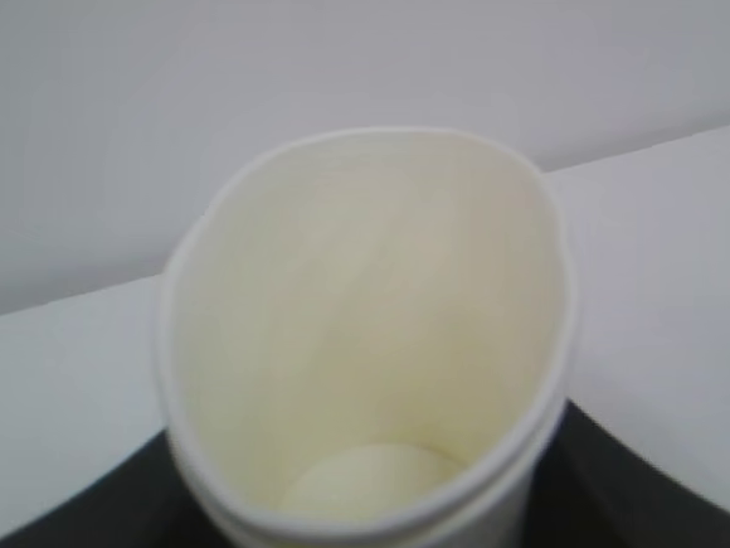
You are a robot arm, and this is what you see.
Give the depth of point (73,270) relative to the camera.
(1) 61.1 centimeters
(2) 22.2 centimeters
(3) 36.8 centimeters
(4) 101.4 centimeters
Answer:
3
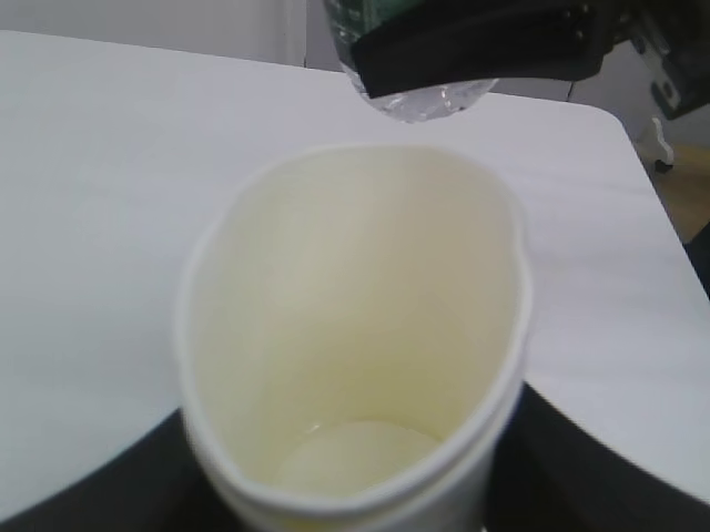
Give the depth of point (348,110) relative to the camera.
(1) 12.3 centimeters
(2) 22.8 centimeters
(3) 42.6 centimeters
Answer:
3
